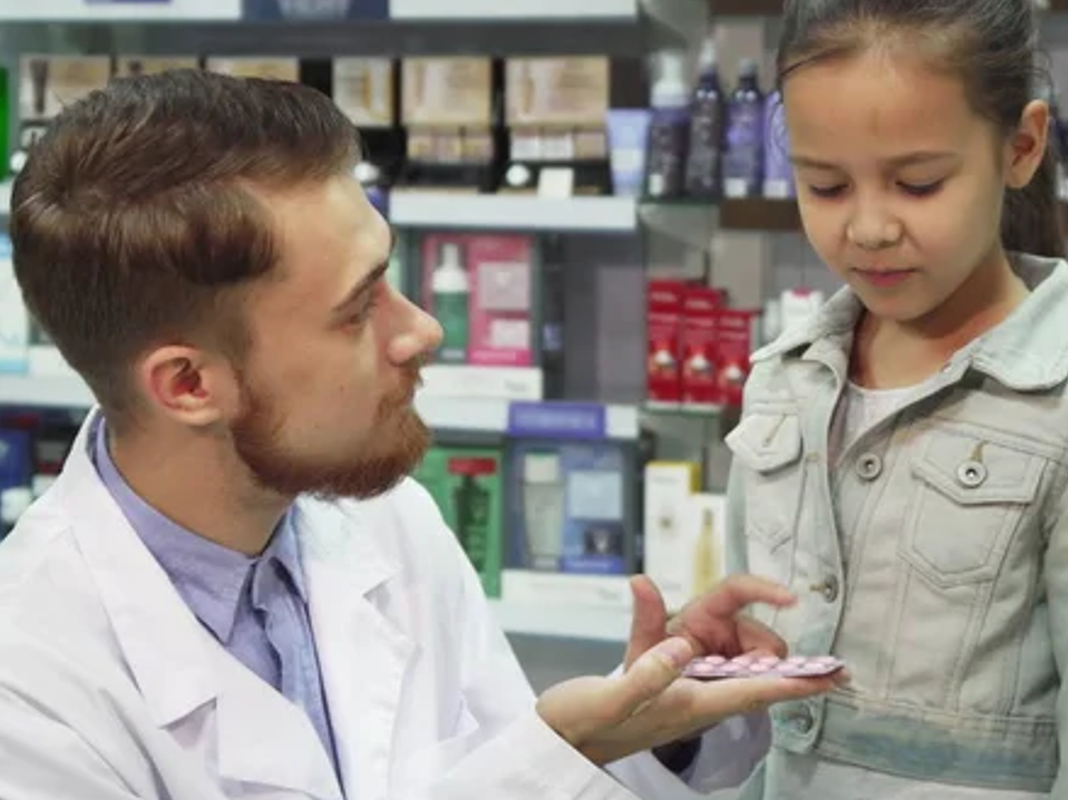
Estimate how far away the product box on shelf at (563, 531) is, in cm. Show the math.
Edge pixels: (622, 442), (622, 605)
Physical size ~ 29.6 cm
Size in the image = 605 - 442 = 163 px
Focal length ~ 1930 px
Depth = focal length * physical size / size in the image = 1930 * 29.6 / 163 = 350.5 cm
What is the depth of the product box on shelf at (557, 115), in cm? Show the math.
Edge pixels: (574, 55), (575, 190)
Physical size ~ 23.6 cm
Size in the image = sqrt((575 - 574)**2 + (190 - 55)**2) = 135 px
Depth = focal length * physical size / size in the image = 1930 * 23.6 / 135 = 337.4 cm
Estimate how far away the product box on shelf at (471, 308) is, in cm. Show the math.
Edge pixels: (478, 233), (478, 365)
Physical size ~ 23.7 cm
Size in the image = 365 - 233 = 132 px
Depth = focal length * physical size / size in the image = 1930 * 23.7 / 132 = 346.5 cm
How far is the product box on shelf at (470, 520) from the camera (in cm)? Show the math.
Edge pixels: (491, 448), (491, 596)
Physical size ~ 27.1 cm
Size in the image = 596 - 448 = 148 px
Depth = focal length * physical size / size in the image = 1930 * 27.1 / 148 = 353.4 cm
